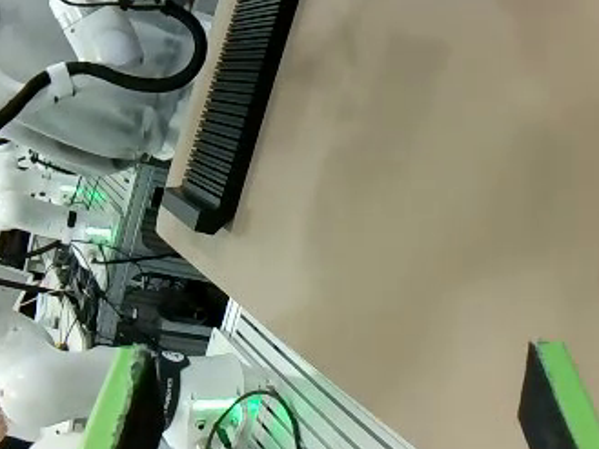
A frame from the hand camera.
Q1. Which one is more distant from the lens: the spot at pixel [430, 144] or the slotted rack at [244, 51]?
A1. The slotted rack at [244, 51].

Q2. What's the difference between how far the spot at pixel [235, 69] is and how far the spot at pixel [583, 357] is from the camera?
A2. 54.2 centimeters.

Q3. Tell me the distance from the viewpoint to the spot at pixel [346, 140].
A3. 65.5 centimeters.

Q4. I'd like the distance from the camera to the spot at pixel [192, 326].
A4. 236.5 centimeters.

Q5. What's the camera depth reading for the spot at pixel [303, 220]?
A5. 70.1 centimeters.

